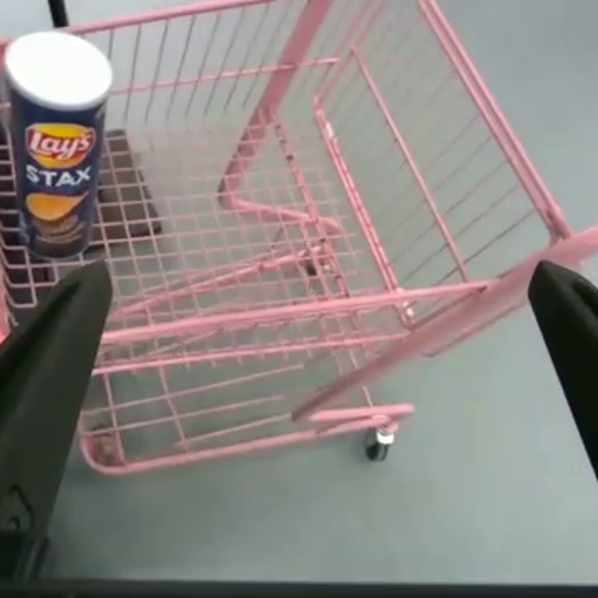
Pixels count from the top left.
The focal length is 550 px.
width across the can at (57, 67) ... 6.5 cm
